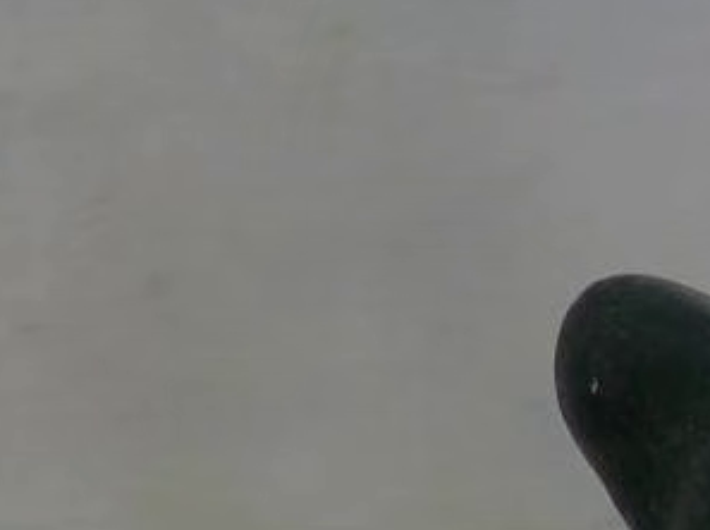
(1) Compute the depth of the surface at column 92, row 163 in camera coordinates. Use centimeters.
Solution: about 73.9cm
(2) So how far away from us is the surface at column 49, row 278 in this picture? Use centimeters.
Solution: about 77.5cm
(3) Is the gap between the camera and the surface at column 307, row 304 smaller than 100cm?
Solution: yes
